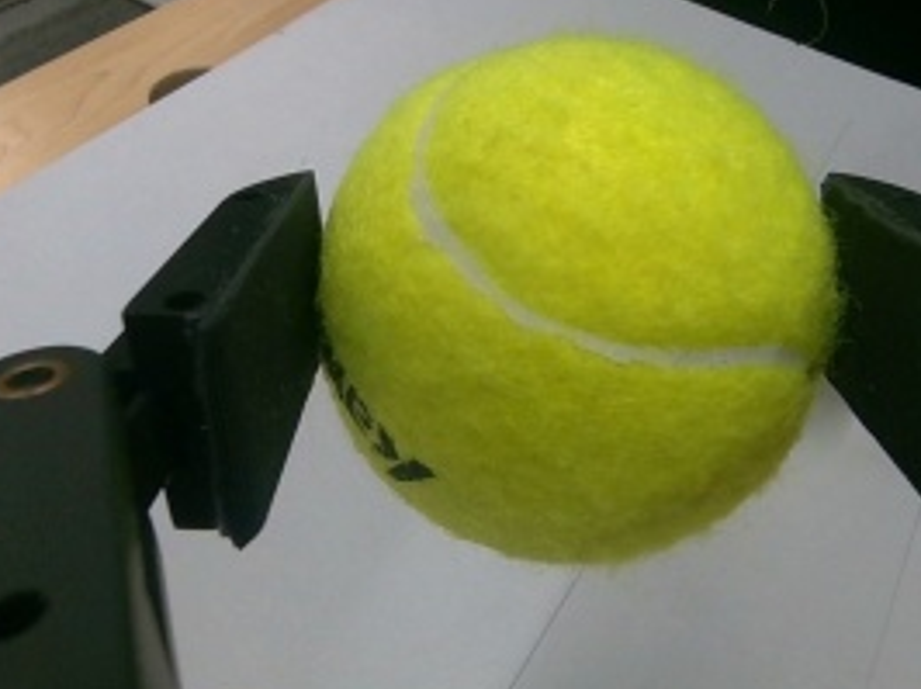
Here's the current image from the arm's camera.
The real width of the fuzzy yellow tennis ball is roughly 5.4 centimetres.
From the viewpoint of this photo, the fuzzy yellow tennis ball is 6.3 centimetres away.
